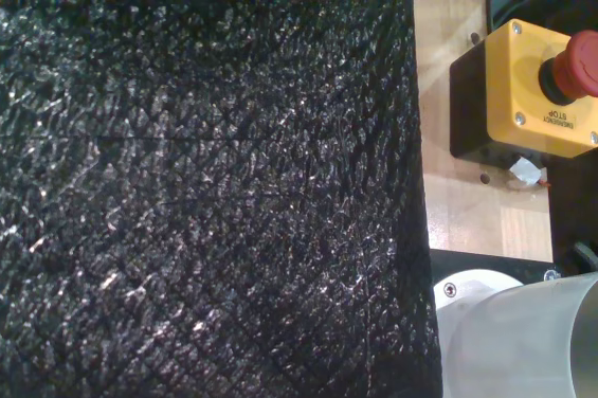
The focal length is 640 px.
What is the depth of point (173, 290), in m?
0.24
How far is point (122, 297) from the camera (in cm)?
23.3
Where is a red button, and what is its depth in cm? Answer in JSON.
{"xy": [575, 66], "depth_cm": 35.0}
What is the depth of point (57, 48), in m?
0.25
